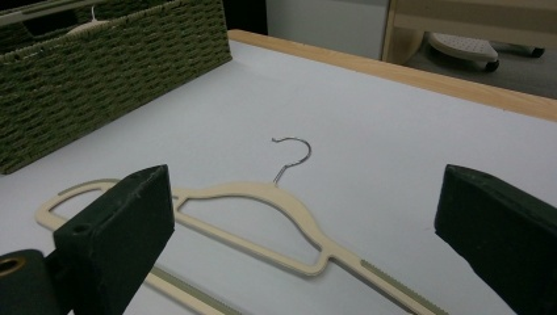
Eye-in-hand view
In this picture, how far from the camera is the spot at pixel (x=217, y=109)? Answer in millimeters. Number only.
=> 406
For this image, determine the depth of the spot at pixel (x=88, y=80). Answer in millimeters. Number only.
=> 362
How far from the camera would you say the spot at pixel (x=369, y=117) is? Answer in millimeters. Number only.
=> 360
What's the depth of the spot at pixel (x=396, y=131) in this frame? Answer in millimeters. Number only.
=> 335
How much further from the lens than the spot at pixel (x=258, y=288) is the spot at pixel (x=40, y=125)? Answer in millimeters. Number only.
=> 129
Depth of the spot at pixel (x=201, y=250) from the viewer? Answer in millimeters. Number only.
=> 241
